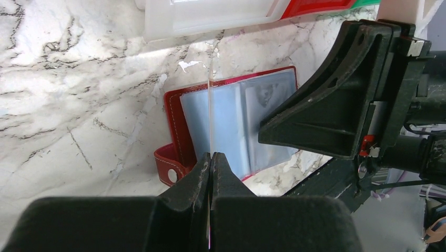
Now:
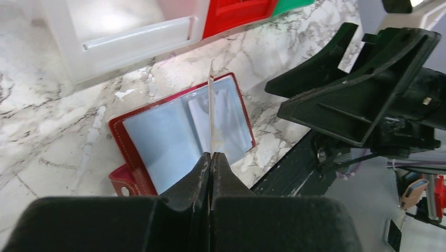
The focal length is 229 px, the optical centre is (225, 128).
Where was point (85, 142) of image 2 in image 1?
[141, 109]
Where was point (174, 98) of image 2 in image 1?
[233, 81]
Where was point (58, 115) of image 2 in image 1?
[119, 74]
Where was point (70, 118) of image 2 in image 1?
[130, 80]
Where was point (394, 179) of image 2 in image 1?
[423, 210]
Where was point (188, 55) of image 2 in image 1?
[256, 35]
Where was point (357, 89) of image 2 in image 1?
moved
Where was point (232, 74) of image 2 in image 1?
[293, 67]
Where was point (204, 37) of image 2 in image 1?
[282, 17]
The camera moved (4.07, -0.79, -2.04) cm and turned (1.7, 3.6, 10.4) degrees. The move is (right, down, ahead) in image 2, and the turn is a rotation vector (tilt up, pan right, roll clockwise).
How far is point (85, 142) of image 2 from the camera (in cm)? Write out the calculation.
Same point in image 1: (141, 109)
Lens distortion: small
Corrected for the turn = (141, 109) rotated by (-1.7, -3.6, -10.4) degrees = (123, 133)
Shift in x = 123 - 85 = 38 px
Pixels from centre = 123 - 225 = -102 px
Depth = (focal length * move right - pixels from centre * move ahead) / shift = (229 * 4.07 - (-102) * (-2.04)) / 38 = (932.03 - 208.08) / 38 = 723.95 / 38 = 19.1 cm
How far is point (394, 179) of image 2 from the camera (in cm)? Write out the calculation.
Same point in image 1: (423, 210)
Lens distortion: small
Corrected for the turn = (423, 210) rotated by (-1.7, -3.6, -10.4) degrees = (412, 179)
Shift in x = 412 - 394 = 18 px
Pixels from centre = 412 - 225 = 187 px
Depth = (focal length * move right - pixels from centre * move ahead) / shift = (229 * 4.07 - 187 * (-2.04)) / 18 = (932.03 - (-381.48)) / 18 = 1313.51 / 18 = 73.0 cm
